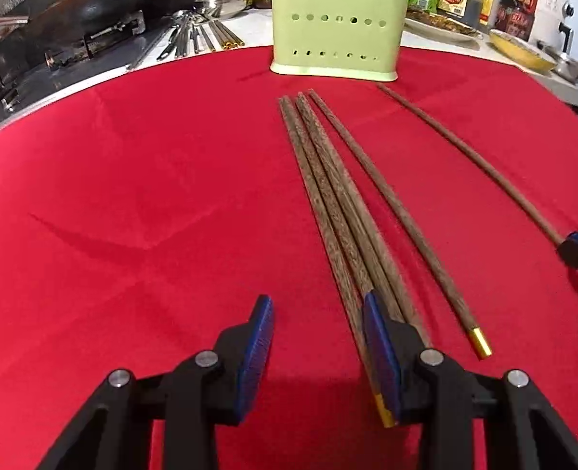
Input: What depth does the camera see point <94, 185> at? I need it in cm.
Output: 19.2
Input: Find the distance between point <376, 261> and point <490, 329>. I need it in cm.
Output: 7.2
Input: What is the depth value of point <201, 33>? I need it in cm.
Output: 43.5
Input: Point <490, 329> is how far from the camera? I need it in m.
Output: 0.120
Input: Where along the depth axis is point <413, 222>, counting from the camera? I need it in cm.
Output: 15.6
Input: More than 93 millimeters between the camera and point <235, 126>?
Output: yep
